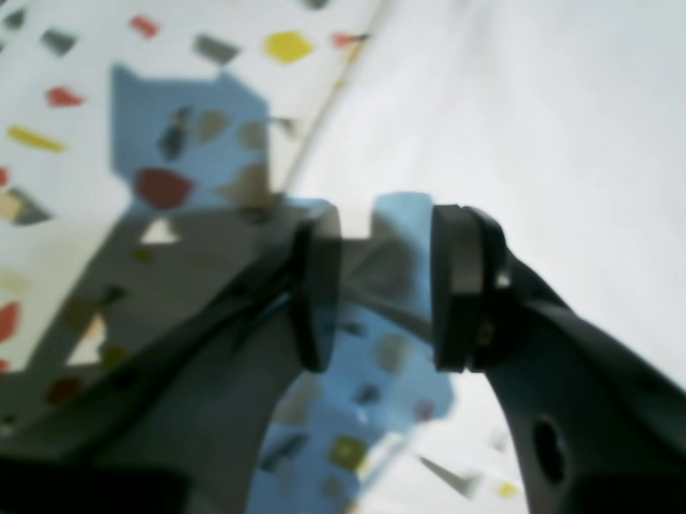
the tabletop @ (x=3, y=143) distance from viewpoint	4.6 in
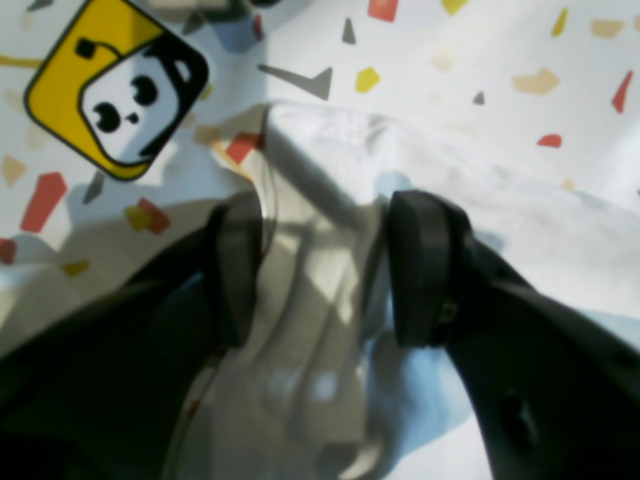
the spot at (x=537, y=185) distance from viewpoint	4.5 in
